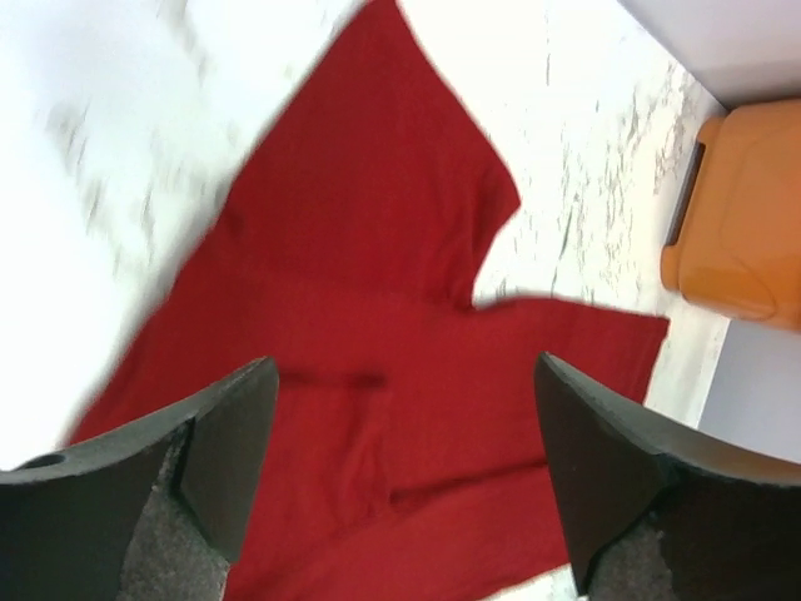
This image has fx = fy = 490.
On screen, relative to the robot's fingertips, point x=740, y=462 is lower.
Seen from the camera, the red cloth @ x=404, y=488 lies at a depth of 401 millimetres.
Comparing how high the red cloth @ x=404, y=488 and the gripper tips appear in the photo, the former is lower.
